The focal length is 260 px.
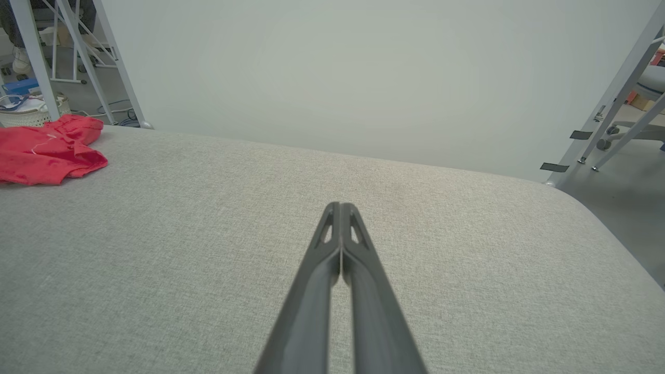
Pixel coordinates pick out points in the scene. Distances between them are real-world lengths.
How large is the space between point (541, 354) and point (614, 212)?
128.5 cm

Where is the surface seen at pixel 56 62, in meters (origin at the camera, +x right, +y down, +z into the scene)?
(-2.176, -0.978, 1.893)

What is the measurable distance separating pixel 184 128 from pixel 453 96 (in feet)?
2.479

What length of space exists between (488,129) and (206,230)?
638mm

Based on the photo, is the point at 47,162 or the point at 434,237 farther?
the point at 47,162

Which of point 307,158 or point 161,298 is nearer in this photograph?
point 161,298

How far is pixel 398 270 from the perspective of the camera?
26.1 centimetres

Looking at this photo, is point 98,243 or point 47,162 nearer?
point 98,243

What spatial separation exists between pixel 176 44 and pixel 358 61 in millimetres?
456

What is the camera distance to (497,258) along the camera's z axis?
0.284 m

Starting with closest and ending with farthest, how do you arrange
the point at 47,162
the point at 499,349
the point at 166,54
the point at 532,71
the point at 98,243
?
1. the point at 499,349
2. the point at 98,243
3. the point at 47,162
4. the point at 532,71
5. the point at 166,54

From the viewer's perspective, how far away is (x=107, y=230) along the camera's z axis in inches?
10.93

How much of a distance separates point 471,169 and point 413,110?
234 millimetres

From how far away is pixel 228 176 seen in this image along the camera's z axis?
1.211 ft

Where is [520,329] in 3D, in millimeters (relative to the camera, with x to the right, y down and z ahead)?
(170, 129, 223)

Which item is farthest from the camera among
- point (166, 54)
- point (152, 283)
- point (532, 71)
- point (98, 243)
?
point (166, 54)

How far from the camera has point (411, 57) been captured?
0.549 meters

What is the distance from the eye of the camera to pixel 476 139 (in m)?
0.631

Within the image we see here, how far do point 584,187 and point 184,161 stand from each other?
1600 millimetres

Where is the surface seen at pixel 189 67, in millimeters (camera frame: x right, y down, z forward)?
(-370, -307, 653)

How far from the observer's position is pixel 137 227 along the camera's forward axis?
0.282 m

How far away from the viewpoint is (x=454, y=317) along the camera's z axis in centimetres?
22.7

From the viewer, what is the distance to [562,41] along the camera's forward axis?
0.479 metres
